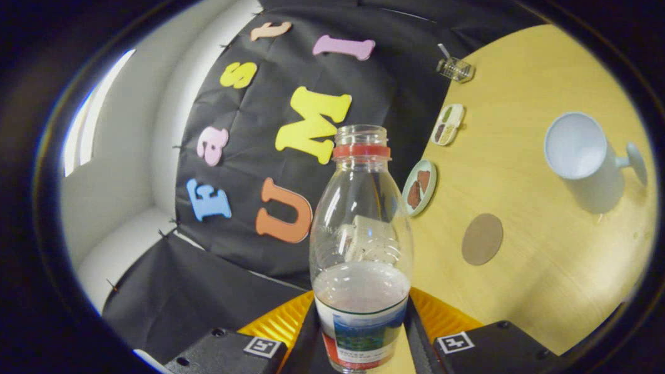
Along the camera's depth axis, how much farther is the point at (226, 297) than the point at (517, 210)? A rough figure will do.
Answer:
Close to 61 centimeters.
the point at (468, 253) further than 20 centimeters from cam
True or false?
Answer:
True.
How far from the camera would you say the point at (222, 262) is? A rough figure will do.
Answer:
The depth is 101 centimeters.
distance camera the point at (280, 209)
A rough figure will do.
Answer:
I'd say 98 centimeters.
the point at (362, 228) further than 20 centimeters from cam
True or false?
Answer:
False.
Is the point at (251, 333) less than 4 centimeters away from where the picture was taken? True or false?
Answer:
False.
